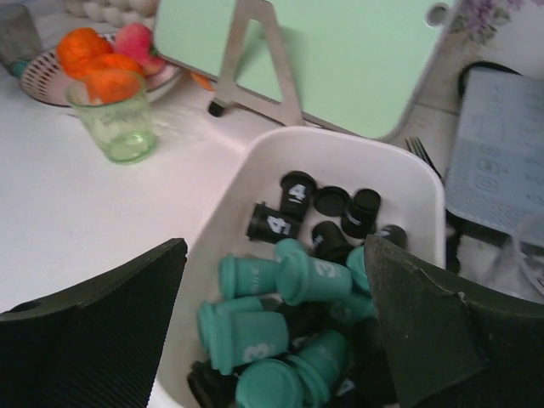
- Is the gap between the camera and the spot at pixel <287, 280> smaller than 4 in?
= no
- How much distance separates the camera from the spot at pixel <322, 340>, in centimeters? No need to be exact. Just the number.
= 21
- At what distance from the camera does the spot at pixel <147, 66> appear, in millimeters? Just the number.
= 443
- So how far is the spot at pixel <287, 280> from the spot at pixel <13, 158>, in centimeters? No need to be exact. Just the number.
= 35
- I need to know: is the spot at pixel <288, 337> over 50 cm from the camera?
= no
